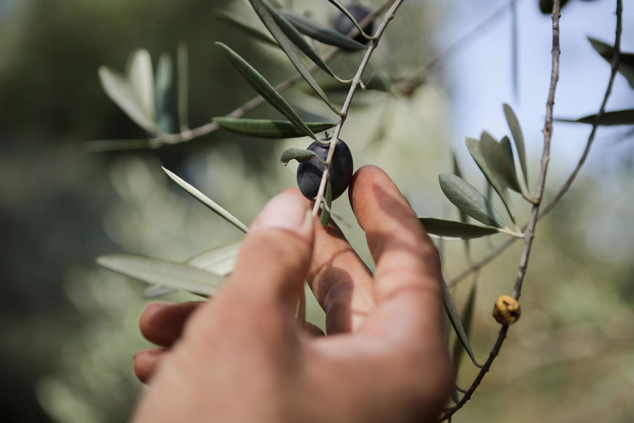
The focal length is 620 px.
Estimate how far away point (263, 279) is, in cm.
12.2
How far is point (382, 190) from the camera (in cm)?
16.5
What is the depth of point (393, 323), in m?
0.13
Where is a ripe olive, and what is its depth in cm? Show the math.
Location: (317, 167)
Edge pixels: (299, 190), (350, 152)
Span in the image = √((350 - 299)² + (190 - 152)²) = 64 px
Actual span ≈ 1.8 cm
Depth = focal length · actual span / span in the image = 620 · 1.8 / 64 = 17.4 cm
